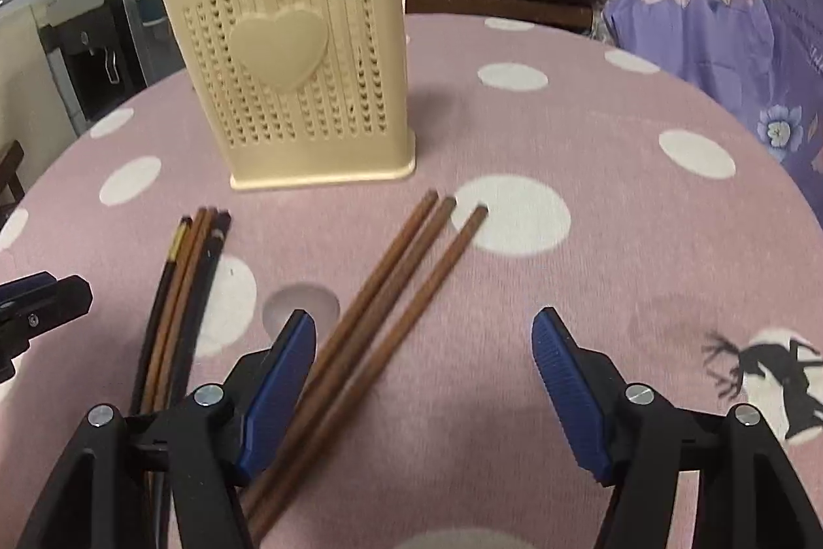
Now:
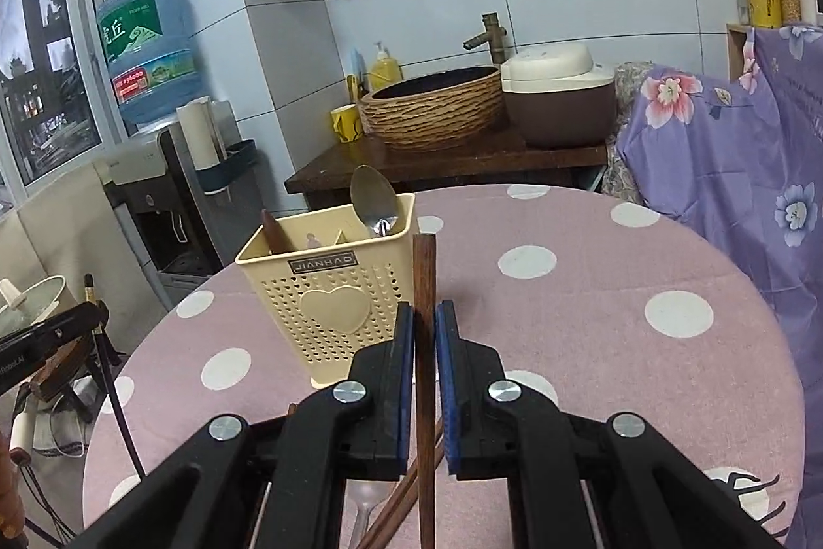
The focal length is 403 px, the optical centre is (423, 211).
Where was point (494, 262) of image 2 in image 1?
[474, 72]
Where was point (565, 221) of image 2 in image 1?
[554, 52]
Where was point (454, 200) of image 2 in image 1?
[424, 22]
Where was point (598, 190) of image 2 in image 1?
hidden
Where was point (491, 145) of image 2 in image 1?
out of view
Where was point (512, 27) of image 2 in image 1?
out of view
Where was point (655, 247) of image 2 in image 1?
[659, 91]
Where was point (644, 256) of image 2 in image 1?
[648, 96]
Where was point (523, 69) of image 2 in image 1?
out of view
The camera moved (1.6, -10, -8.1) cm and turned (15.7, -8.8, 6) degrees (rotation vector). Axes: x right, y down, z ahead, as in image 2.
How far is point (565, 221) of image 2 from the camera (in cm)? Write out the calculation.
In image 1: (554, 52)
Lens distortion: too large to triangulate
Estimated depth: about 52.3 cm
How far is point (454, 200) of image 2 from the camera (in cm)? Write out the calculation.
In image 1: (424, 22)
Lens distortion: too large to triangulate
Estimated depth: about 66.7 cm
